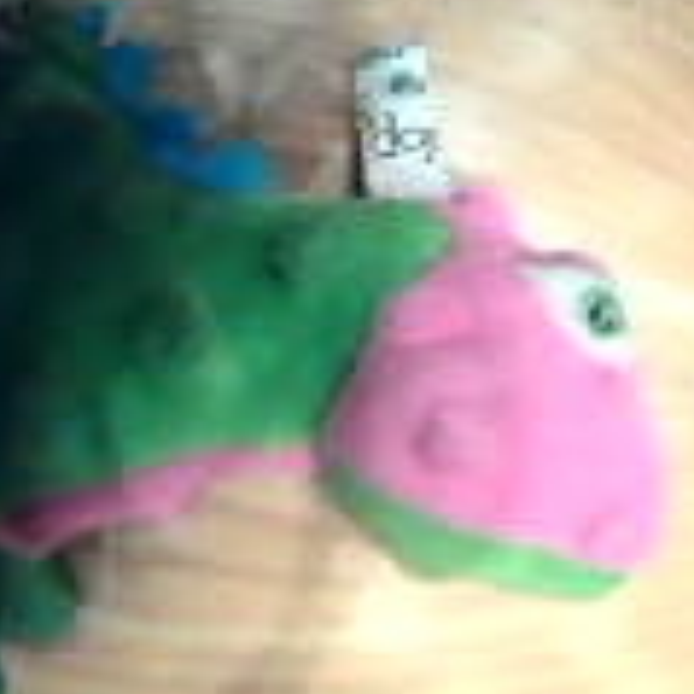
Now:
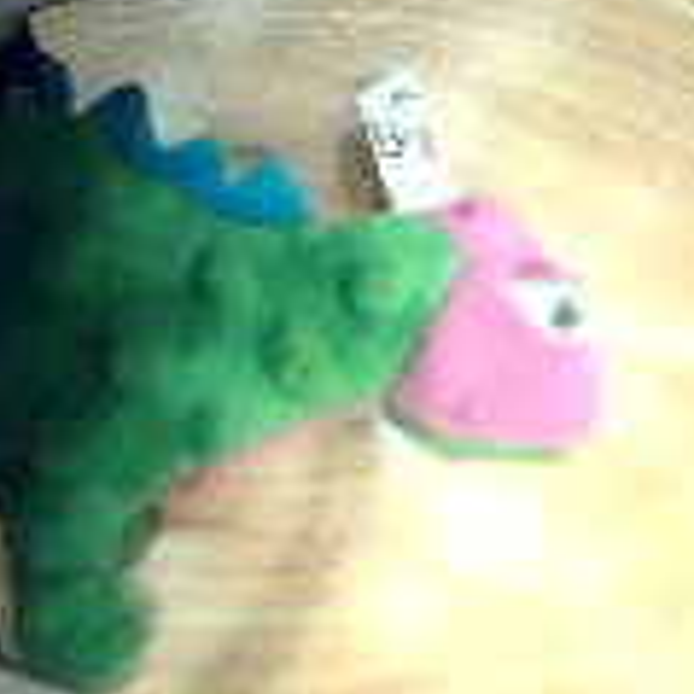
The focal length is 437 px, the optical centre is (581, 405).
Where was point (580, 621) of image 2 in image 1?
[666, 635]
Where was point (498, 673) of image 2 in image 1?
[580, 690]
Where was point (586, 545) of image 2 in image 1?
[688, 557]
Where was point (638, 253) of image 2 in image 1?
out of view
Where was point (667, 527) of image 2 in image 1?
out of view
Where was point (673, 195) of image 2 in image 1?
out of view
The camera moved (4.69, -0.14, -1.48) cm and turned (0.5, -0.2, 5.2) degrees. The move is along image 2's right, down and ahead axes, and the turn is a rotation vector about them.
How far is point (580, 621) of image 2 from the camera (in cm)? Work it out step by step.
Match in image 1: (666, 635)
Lens distortion: too large to triangulate
Depth by eye ≈ 18.8 cm
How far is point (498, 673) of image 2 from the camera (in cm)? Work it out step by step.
Match in image 1: (580, 690)
Lens distortion: too large to triangulate
Depth by eye ≈ 17.2 cm
